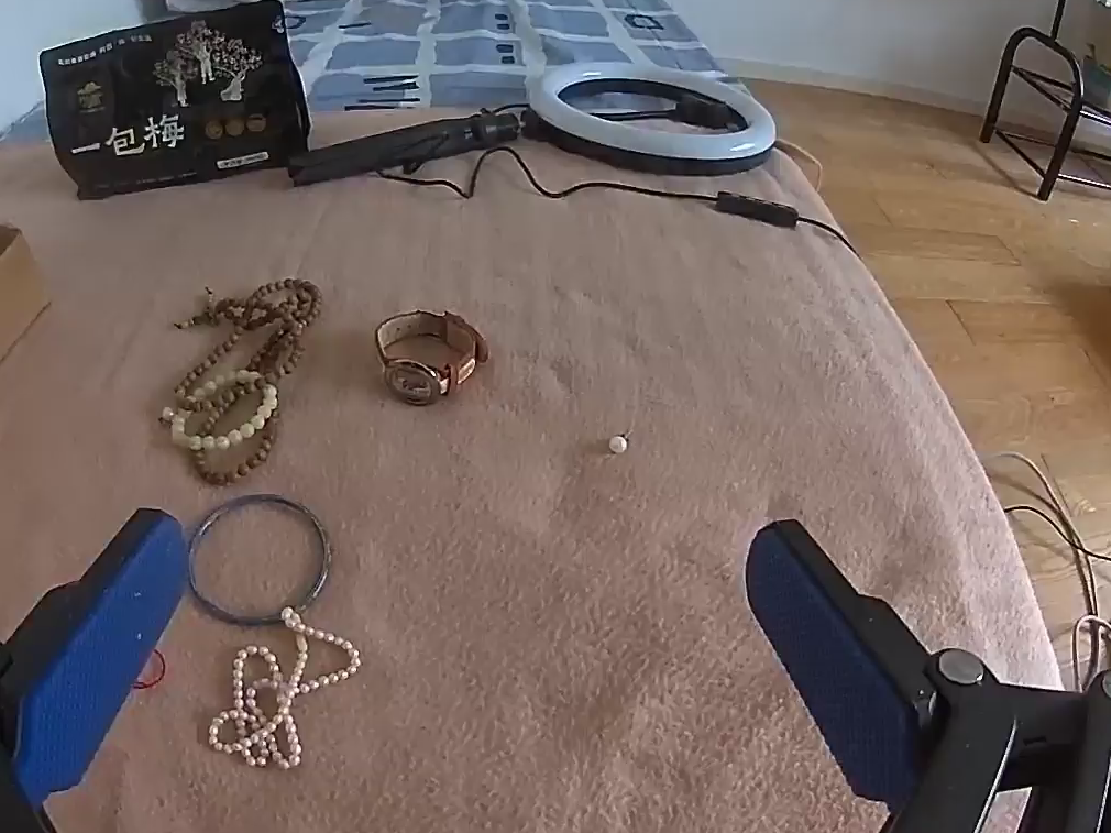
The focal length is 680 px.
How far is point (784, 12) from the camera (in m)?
1.535
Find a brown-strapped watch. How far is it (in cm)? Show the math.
Pixel: (415, 380)
Edge pixels: (384, 372), (477, 330)
Apparent size = sqrt((477 - 384)^2 + (372 - 330)^2) = 102 px
True size ≈ 5.9 cm
Distance = focal length * true size / apparent size = 680 * 5.9 / 102 = 39.3 cm
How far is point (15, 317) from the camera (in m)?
0.404
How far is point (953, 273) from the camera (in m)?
0.998
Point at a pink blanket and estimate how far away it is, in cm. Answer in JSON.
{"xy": [568, 767], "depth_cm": 21.7}
